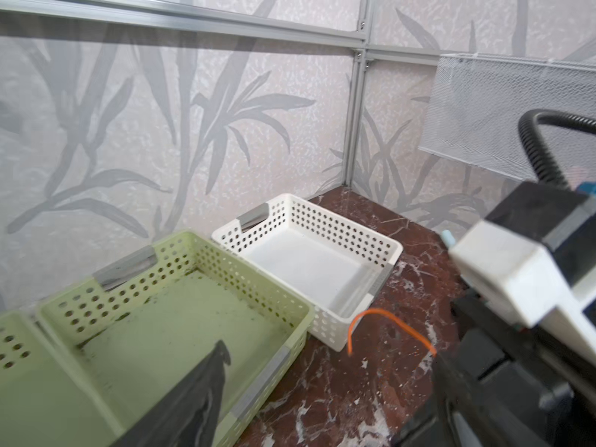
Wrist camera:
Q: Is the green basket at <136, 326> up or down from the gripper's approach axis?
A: down
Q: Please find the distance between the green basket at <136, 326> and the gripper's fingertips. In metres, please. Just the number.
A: 0.427
